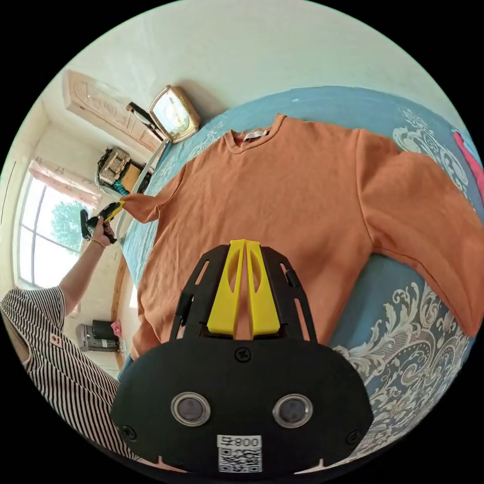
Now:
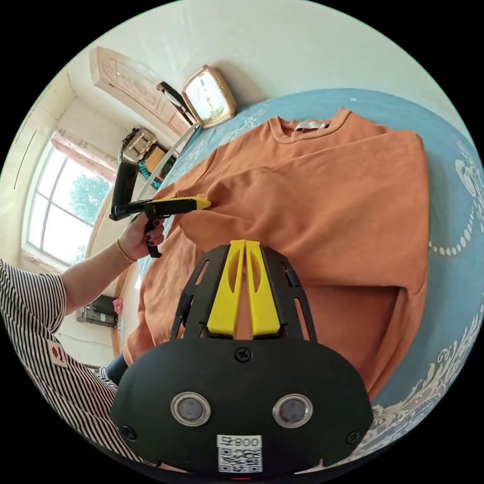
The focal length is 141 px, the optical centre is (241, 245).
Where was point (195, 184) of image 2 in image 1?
[171, 197]
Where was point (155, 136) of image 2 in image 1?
[128, 154]
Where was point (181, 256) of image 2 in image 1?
[168, 257]
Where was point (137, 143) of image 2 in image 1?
[112, 163]
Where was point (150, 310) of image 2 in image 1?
[148, 308]
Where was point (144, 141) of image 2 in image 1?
[119, 161]
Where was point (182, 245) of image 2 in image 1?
[167, 248]
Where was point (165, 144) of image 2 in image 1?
[139, 161]
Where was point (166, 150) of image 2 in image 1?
[141, 167]
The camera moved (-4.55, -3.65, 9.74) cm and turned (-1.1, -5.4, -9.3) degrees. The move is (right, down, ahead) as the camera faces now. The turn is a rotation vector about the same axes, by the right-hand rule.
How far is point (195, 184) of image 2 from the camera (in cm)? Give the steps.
In image 1: (171, 197)
Lens distortion: too large to triangulate
Estimated depth ≈ 48.4 cm
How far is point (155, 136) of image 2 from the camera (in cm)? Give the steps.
In image 1: (128, 154)
Lens distortion: too large to triangulate
Estimated depth ≈ 175.6 cm
